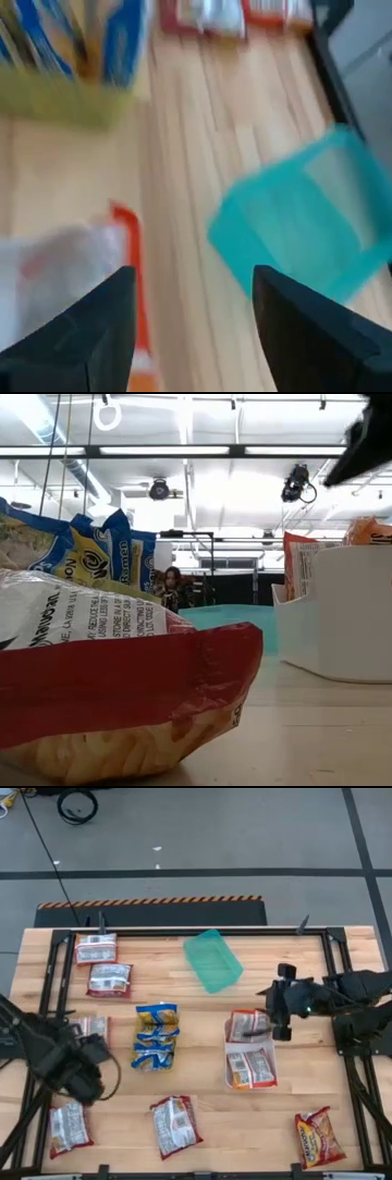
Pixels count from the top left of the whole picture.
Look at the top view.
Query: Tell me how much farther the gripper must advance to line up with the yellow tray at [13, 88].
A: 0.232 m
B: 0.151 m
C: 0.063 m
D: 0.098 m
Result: A
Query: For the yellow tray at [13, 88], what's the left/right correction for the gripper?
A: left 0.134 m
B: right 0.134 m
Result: A
